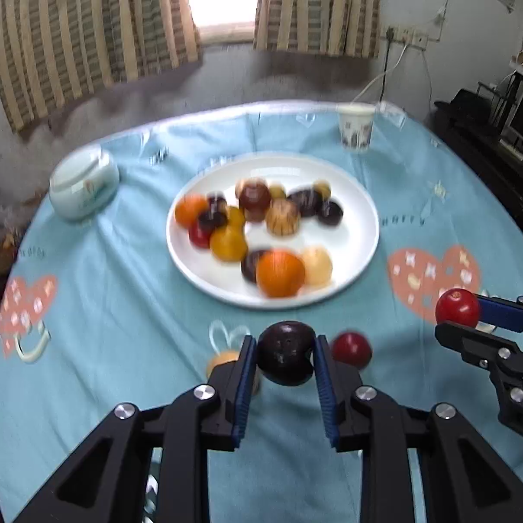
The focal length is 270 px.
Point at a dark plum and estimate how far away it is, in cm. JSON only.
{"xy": [285, 352], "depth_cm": 11.6}
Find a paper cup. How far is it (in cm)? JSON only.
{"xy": [355, 128], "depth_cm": 40.2}
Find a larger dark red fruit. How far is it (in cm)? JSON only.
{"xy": [351, 348], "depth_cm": 21.6}
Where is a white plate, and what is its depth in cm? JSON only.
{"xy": [364, 234], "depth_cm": 30.6}
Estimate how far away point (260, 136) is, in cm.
46.1
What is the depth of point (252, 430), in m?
0.203
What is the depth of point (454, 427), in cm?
5.5
